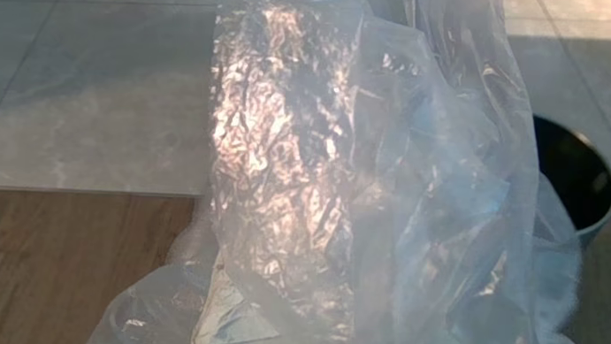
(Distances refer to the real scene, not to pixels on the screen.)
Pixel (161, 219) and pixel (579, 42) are 1042 mm apart.
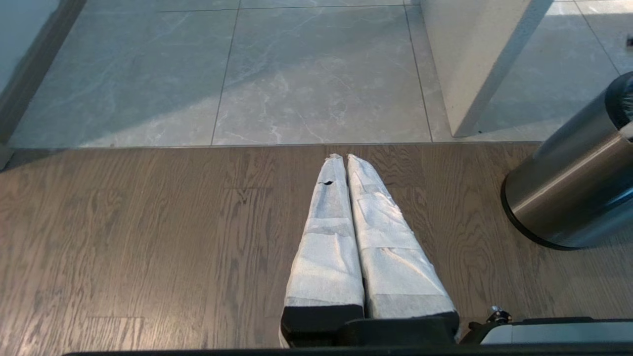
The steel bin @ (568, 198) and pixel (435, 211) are 262 mm apart.
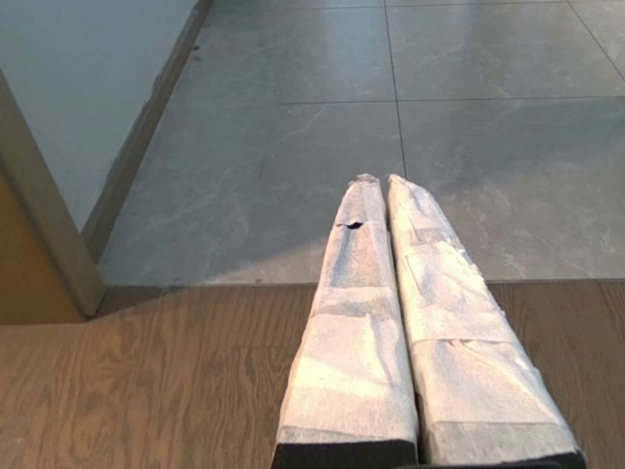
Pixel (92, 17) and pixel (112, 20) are 94 mm apart.
